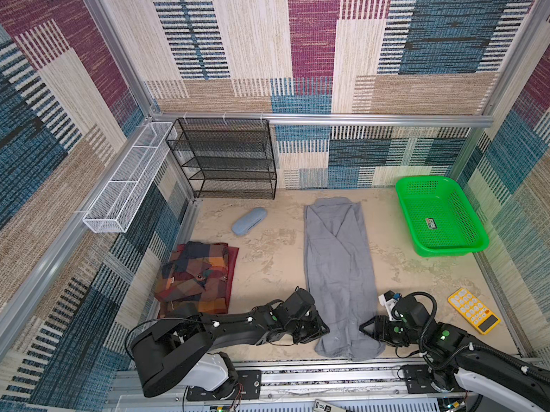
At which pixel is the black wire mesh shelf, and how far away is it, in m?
(221, 159), 1.138 m
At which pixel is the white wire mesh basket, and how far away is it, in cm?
(114, 207), 72.0 cm
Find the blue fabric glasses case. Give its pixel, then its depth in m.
(255, 216), 1.113 m
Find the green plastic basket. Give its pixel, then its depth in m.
(440, 221), 1.115 m
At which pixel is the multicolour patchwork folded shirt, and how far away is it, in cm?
(174, 273), 91.9 cm
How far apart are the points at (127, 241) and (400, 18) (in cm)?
104.3
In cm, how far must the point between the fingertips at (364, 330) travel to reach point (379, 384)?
14.2
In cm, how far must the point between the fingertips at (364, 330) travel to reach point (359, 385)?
14.5
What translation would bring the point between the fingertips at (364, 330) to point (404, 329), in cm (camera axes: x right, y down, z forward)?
8.3, -5.3, -11.5
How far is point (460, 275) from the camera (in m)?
0.963
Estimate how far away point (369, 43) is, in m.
0.797
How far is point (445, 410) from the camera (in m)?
0.720
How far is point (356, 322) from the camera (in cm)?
84.2
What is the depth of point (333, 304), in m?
0.883
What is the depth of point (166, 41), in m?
0.782
